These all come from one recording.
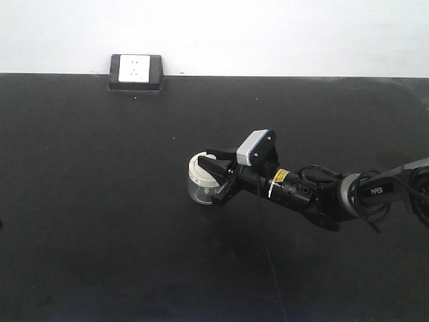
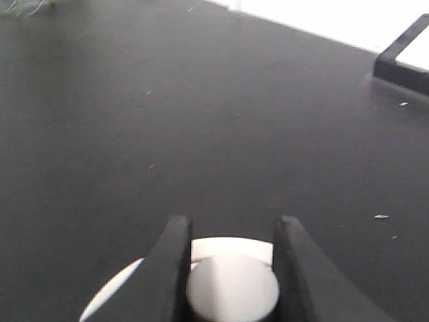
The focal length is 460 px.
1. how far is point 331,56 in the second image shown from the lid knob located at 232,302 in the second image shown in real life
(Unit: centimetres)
57.6 cm.
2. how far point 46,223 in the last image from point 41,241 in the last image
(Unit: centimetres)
1.8 cm.
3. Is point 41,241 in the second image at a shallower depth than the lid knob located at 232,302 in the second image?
No.
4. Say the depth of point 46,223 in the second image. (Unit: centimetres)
30.6 cm.
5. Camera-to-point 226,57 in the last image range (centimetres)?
63.0 cm.
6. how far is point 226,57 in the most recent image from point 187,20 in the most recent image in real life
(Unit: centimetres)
23.9 cm.
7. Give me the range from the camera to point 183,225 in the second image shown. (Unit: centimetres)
11.8 cm.
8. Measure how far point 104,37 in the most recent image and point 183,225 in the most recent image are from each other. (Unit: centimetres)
65.7 cm.
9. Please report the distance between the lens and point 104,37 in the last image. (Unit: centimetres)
71.9 cm.
